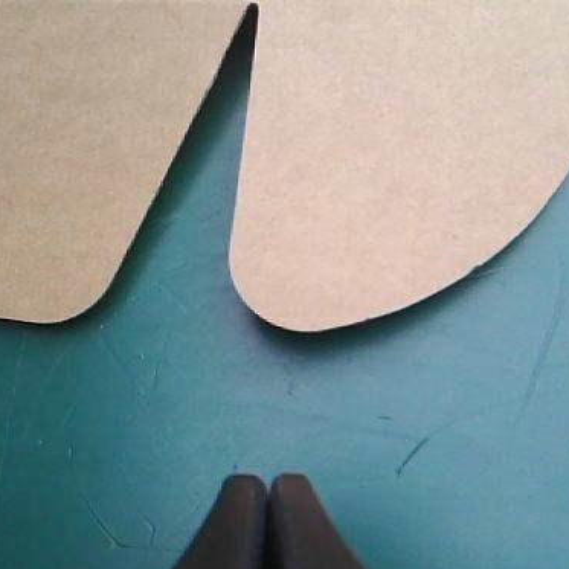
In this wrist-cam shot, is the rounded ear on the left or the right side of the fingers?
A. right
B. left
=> A
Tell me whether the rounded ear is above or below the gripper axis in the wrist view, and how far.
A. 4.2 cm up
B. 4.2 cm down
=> A
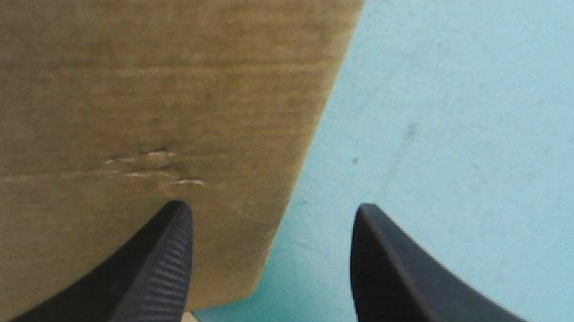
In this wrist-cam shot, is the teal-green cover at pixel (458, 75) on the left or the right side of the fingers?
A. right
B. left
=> A
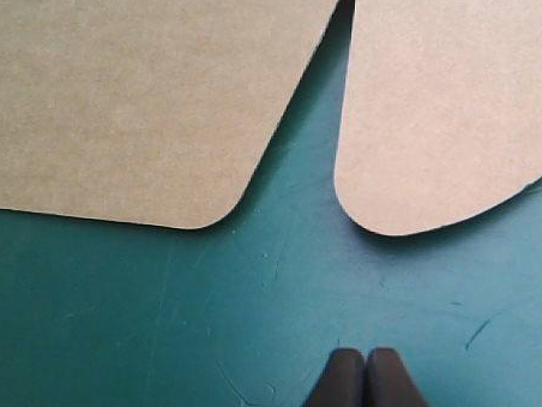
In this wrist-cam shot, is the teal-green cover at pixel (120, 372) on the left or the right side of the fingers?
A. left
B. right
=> A
